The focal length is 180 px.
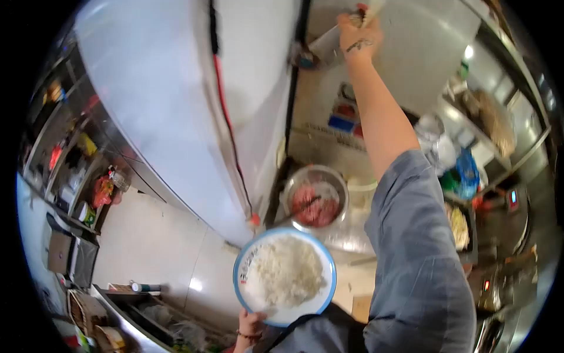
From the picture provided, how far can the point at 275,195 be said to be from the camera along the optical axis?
34.11 inches

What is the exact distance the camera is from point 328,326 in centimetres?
22.2

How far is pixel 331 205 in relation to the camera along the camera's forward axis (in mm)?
695

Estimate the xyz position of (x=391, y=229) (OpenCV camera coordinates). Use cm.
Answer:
(11.6, 5.1, 18.9)

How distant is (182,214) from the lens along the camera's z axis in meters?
1.50

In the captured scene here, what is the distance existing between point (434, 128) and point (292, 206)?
0.72 m

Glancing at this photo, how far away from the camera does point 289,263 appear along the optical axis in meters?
0.38

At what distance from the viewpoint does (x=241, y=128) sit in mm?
243

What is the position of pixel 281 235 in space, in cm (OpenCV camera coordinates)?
(-3.2, 12.6, 45.0)

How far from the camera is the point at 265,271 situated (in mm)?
385

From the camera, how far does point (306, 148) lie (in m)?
0.68

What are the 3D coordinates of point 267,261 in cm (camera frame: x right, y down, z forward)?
(-6.4, 18.0, 40.7)

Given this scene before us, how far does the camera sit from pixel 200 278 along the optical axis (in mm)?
1326

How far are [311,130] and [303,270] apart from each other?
0.43 m
